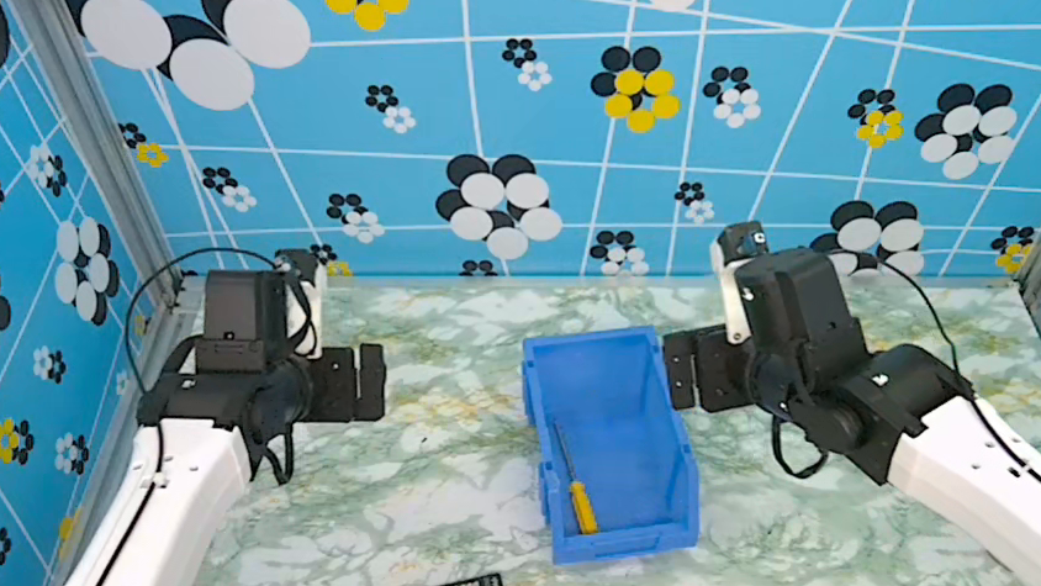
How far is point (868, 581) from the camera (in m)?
0.955
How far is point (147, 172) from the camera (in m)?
1.114
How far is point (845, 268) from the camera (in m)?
1.252
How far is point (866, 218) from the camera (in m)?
1.191
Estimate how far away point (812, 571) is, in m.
0.961
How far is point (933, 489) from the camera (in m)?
0.545
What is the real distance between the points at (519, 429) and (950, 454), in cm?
60.3
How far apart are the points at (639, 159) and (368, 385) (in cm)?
50.6
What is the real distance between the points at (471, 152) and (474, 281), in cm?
21.4
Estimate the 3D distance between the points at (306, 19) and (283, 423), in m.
0.534
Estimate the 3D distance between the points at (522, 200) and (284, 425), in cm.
59.7
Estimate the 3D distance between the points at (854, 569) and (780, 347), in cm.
43.7
